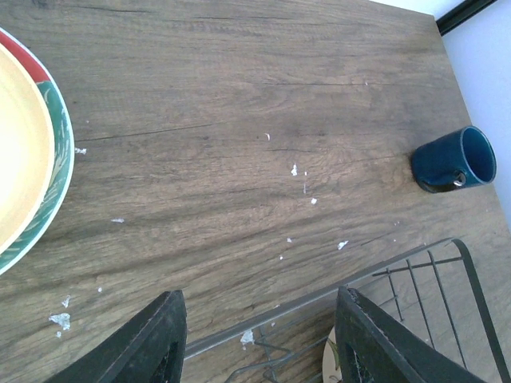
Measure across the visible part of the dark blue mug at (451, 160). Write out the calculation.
Physical size ≈ 8.3 cm
Opposite edges: (442, 137), (463, 188)
Apparent size = sqrt((463 - 442)^2 + (188 - 137)^2) = 55 px
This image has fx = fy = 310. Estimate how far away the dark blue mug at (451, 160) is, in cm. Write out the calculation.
Distance from the camera = focal length * physical size / apparent size = 310 * 8.3 / 55 = 46.8 cm
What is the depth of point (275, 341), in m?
0.323
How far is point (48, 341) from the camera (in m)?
0.232
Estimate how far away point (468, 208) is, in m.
0.567
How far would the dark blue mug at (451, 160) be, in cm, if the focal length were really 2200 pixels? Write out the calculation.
Distance from the camera = focal length * physical size / apparent size = 2200 * 8.3 / 55 = 332.0 cm
